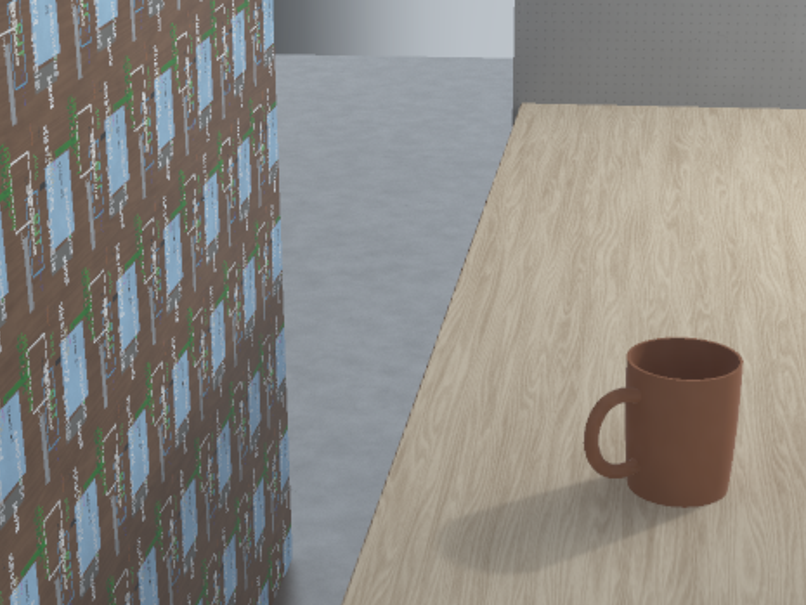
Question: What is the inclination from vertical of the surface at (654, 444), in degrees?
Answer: 3

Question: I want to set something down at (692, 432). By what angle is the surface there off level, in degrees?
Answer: 88

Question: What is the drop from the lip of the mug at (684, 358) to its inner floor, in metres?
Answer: 0.09

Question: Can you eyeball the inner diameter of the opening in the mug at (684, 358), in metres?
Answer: 0.07

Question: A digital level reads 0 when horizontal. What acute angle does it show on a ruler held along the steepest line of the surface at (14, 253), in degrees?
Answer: 90

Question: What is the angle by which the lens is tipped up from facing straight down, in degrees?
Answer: 69

